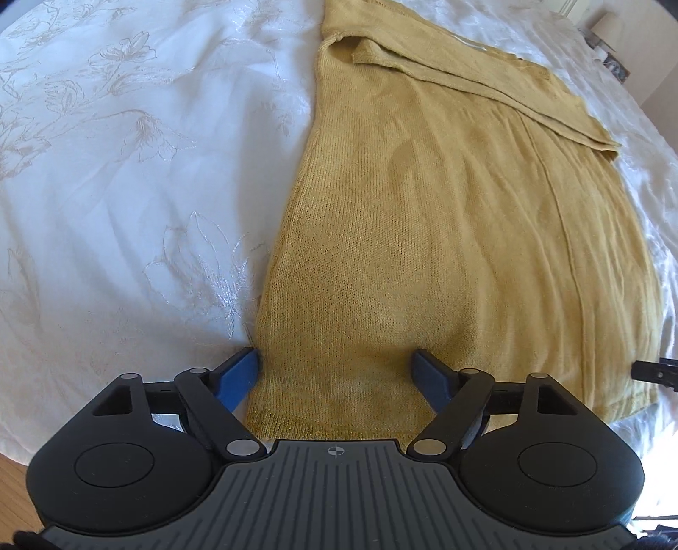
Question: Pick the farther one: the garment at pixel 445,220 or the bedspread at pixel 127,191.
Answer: the garment

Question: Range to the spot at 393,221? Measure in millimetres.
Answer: 147 mm

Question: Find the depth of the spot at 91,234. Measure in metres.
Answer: 0.112 m

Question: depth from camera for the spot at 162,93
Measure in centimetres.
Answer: 15.7 cm

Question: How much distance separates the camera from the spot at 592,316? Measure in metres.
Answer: 0.173 m

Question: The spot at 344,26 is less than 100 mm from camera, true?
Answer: nope

